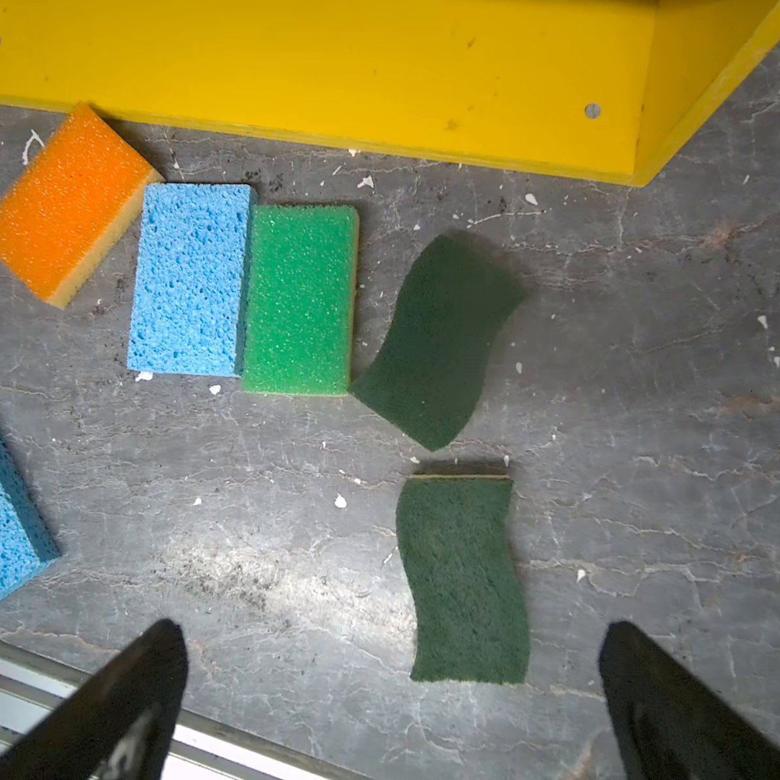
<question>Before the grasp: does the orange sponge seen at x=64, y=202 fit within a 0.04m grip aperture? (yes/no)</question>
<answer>no</answer>
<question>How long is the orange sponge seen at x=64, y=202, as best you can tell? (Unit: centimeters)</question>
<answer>about 11.4cm</answer>
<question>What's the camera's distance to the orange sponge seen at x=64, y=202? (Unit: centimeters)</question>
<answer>about 29.8cm</answer>
